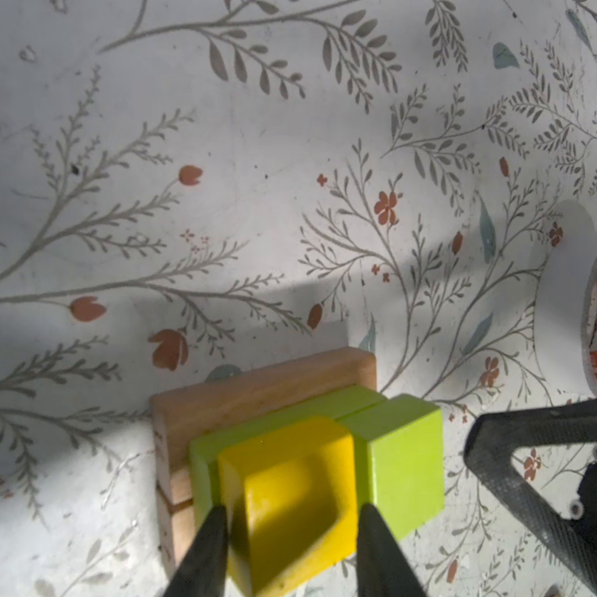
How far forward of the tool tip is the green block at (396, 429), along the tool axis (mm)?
24
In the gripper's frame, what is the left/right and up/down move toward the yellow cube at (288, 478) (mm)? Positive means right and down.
[+0, -11]
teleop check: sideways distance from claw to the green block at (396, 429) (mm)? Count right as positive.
+29
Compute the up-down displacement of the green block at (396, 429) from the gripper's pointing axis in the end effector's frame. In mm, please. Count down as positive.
-6
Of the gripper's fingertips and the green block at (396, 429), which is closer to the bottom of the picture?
the gripper's fingertips
